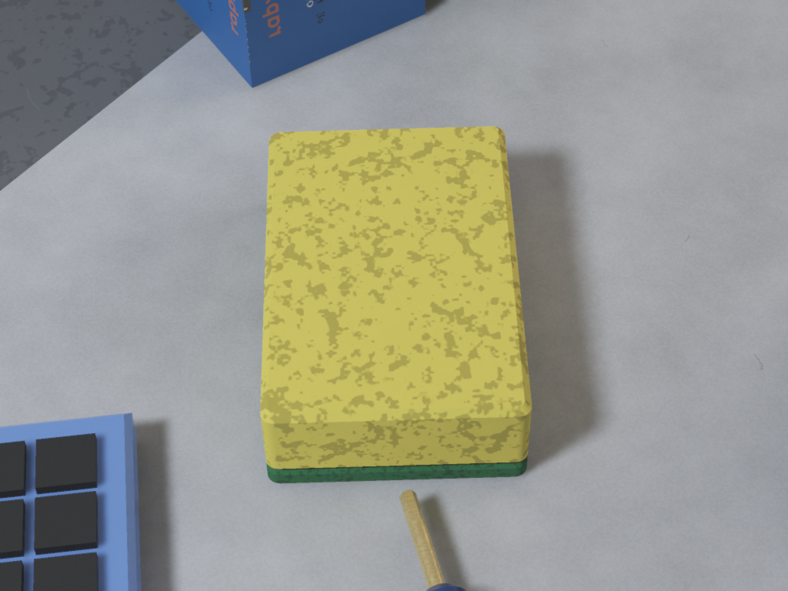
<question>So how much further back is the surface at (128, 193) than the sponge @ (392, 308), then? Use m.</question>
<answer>roughly 0.073 metres</answer>
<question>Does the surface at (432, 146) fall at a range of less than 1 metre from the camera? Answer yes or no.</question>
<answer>yes</answer>
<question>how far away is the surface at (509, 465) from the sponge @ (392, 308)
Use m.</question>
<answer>roughly 0.054 metres</answer>
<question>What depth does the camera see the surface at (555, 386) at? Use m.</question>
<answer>roughly 0.487 metres</answer>
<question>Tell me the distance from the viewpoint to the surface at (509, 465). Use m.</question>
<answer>roughly 0.462 metres</answer>
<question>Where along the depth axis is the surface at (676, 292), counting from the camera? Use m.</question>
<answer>roughly 0.510 metres</answer>
